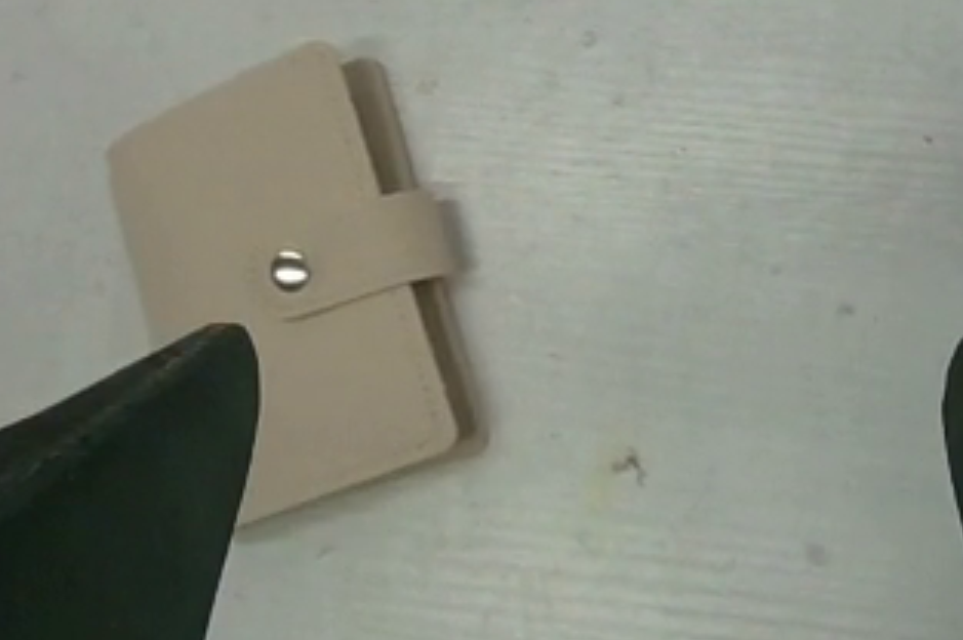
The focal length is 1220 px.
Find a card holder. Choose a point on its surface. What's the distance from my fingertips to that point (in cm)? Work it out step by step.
Where the fingertips would meet: at (597, 358), depth ~ 14.9 cm
Card holder: at (275, 210), depth ~ 29.7 cm
Forward = object depth - fingertip depth = 29.7 - 14.9 = 14.8 cm
Right of the fingertips ~ -8.2 cm
Down from the fingertips ~ -1.7 cm
Distance = sqrt(forward**2 + right**2 + down**2) = sqrt(14.8**2 + (-8.2)**2 + (-1.7)**2) = 17.0 cm
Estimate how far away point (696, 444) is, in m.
0.273
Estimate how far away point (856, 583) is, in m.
0.259
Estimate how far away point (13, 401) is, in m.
0.330
